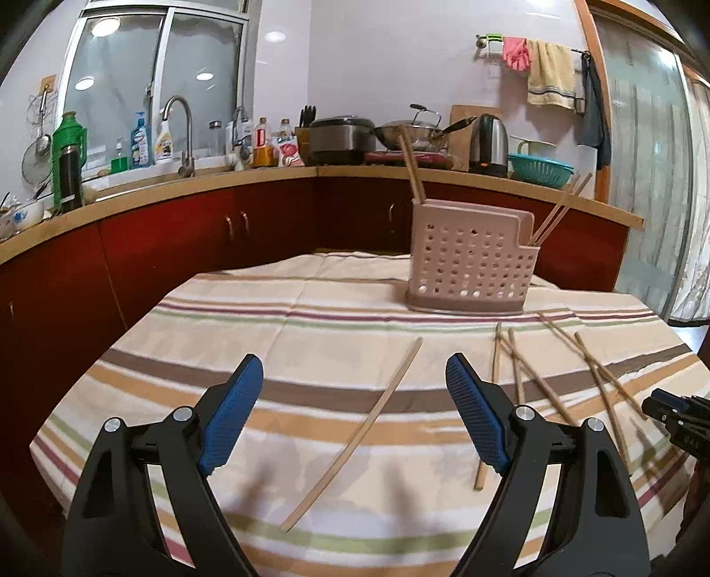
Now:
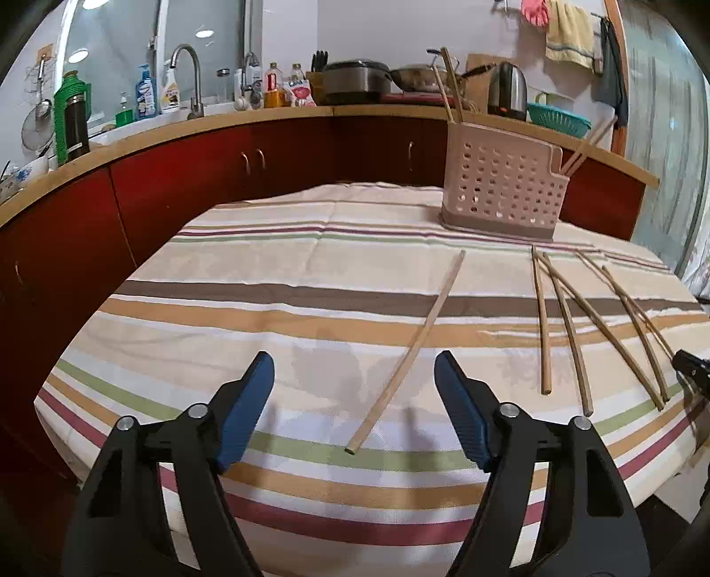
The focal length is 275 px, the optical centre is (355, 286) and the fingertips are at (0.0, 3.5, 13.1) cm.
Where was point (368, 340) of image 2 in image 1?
[310, 436]
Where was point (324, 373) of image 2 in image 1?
[268, 463]
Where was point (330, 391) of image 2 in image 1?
[271, 479]
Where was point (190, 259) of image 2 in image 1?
[166, 336]
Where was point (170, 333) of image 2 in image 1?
[145, 409]
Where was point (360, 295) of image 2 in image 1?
[310, 390]
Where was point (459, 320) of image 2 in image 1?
[401, 417]
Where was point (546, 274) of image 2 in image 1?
[507, 354]
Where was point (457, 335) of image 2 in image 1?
[395, 433]
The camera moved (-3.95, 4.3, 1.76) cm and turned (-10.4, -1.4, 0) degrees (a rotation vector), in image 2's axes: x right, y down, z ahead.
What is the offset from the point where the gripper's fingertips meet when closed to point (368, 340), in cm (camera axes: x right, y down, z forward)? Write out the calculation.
Same point in image 1: (310, 436)
Lens distortion: too large to triangulate
Depth by eye ≈ 19.3 cm
Right of the camera = (x - centre x) × depth / focal length = (368 - 355) × 19.3 / 275 = 0.9 cm
Down from the camera = (y - centre y) × depth / focal length = (340 - 286) × 19.3 / 275 = 3.8 cm
From the fingertips = (right, down, depth) - fingertips = (0.9, 3.8, 19.3) - (0.0, 3.5, 13.1) = (0.9, 0.3, 6.2) cm
Between the fingers? no
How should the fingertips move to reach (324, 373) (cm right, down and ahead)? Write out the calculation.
Same point in image 1: (268, 463)
Lens distortion: too large to triangulate
Depth by eye ≈ 16.9 cm
Right of the camera ≈ -2.0 cm
Down from the camera ≈ 5.5 cm
From the fingertips = (right, down, depth) - fingertips = (-2.0, 5.5, 16.9) - (0.0, 3.5, 13.1) = (-2.0, 2.0, 3.8) cm
Between the fingers? no
